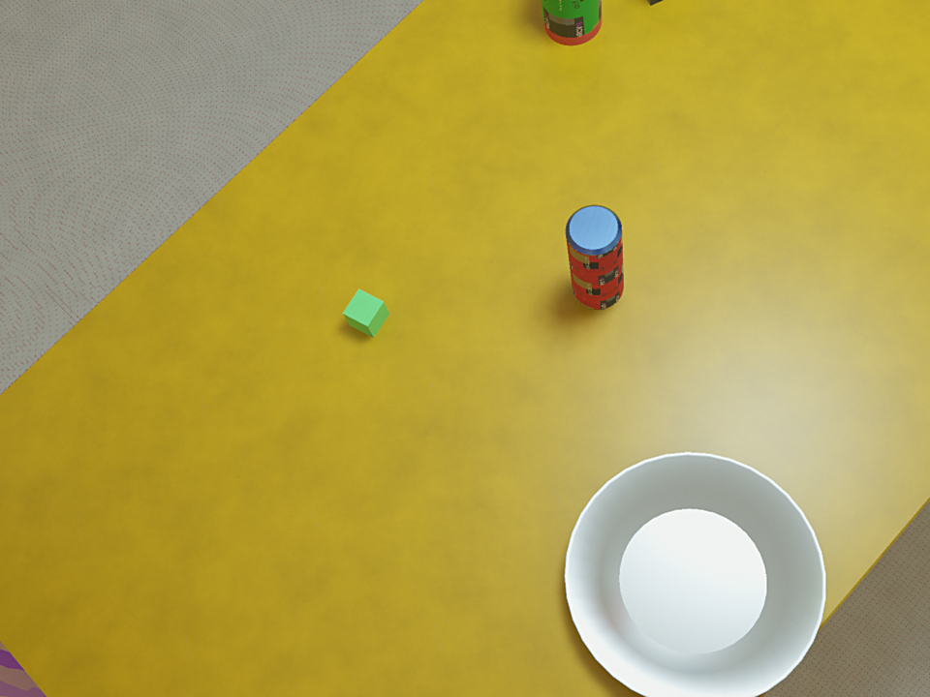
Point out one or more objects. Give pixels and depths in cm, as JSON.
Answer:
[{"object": "can", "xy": [596, 257], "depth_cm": 109.9}]

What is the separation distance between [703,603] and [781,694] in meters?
0.919

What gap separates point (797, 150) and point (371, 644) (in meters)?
0.674

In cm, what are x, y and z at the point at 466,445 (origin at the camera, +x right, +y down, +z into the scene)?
(0.1, 9.7, 118.0)

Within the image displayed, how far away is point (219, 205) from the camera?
1326 mm

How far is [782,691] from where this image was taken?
1.899 m

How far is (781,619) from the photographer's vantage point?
1066mm

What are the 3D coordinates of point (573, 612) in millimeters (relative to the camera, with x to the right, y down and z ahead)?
(99, 241, 1079)

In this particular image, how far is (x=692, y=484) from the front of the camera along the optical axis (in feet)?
3.679

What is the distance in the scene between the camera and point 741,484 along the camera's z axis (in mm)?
1109

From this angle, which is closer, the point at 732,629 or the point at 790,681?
the point at 732,629

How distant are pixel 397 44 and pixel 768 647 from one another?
782 mm

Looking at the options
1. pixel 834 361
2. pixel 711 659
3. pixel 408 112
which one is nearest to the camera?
pixel 711 659

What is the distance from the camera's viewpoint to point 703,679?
1053 mm

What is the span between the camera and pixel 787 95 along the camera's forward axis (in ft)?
4.198

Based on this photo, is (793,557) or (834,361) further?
(834,361)

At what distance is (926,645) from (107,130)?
6.137 ft

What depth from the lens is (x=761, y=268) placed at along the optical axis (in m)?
1.208
